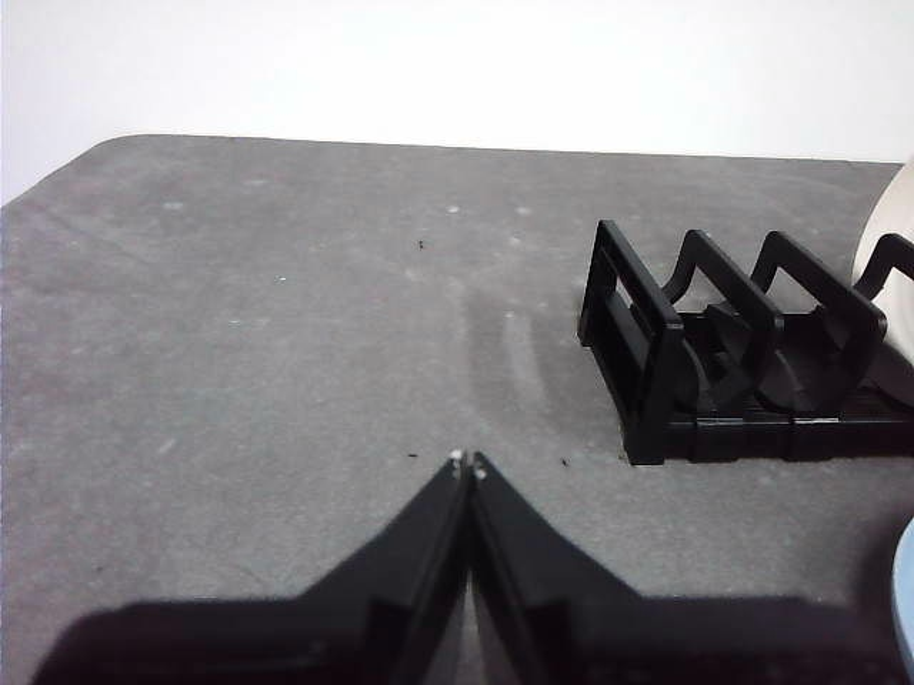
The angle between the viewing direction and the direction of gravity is 57 degrees.
